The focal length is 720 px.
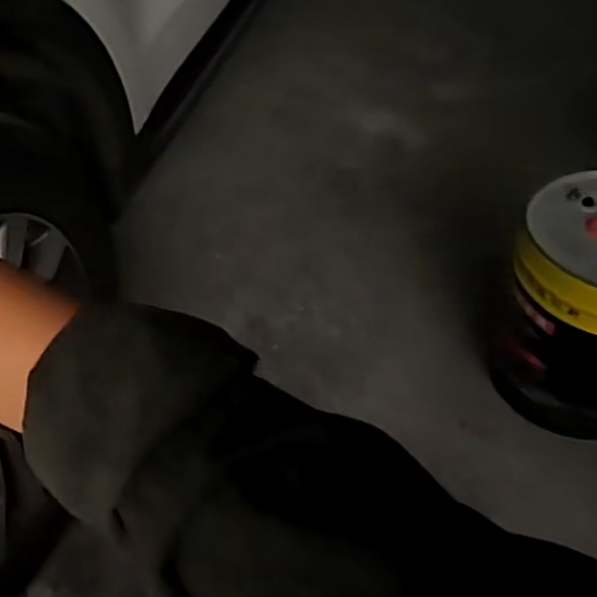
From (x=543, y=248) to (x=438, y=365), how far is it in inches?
11.81

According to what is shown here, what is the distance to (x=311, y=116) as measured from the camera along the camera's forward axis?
5.953 ft

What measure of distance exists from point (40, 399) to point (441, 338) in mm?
1024

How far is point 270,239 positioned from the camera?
1.589m

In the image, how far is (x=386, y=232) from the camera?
161.7 centimetres

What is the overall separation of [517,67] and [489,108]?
9.2 cm

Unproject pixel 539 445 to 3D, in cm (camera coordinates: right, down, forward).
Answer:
(37.7, 23.3, 123.0)

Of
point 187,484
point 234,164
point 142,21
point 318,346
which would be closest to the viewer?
point 187,484

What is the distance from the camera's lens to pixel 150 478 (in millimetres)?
296

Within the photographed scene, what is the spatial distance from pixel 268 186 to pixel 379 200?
0.853 ft

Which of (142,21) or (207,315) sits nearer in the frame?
(142,21)

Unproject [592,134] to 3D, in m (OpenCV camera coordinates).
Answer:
(0.452, -0.258, 1.196)

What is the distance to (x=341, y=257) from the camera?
1.461 metres

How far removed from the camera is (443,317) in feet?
4.172

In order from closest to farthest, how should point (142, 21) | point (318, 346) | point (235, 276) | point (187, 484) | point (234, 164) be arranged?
point (187, 484)
point (142, 21)
point (318, 346)
point (235, 276)
point (234, 164)

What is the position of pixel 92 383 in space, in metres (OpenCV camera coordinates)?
(-0.089, 0.036, 0.300)

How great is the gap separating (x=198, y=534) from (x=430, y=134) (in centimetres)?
136.4

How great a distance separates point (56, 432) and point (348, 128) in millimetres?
1549

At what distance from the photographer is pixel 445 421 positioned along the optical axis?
1.259 metres

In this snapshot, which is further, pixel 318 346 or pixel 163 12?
pixel 318 346

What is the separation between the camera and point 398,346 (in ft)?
4.275

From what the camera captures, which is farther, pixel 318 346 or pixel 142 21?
pixel 318 346

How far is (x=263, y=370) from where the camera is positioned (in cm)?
132.0
